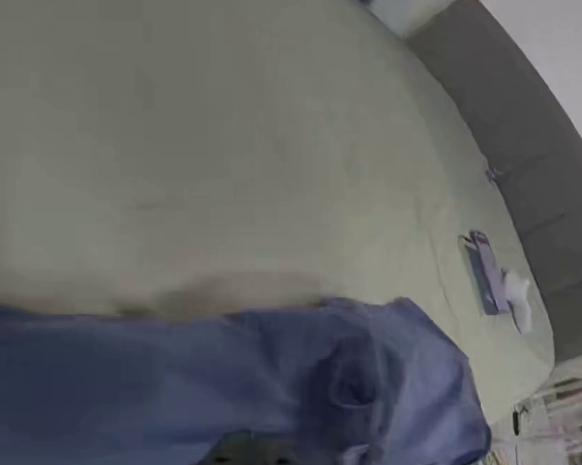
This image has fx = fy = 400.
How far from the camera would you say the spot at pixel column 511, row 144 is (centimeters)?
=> 96.0 cm
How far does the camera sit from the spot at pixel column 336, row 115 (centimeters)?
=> 50.9 cm
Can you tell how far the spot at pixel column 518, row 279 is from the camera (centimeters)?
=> 76.3 cm
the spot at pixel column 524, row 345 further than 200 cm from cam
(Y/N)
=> N
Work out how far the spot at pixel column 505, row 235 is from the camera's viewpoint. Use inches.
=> 33.6 in
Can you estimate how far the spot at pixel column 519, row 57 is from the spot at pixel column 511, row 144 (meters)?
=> 0.283 m
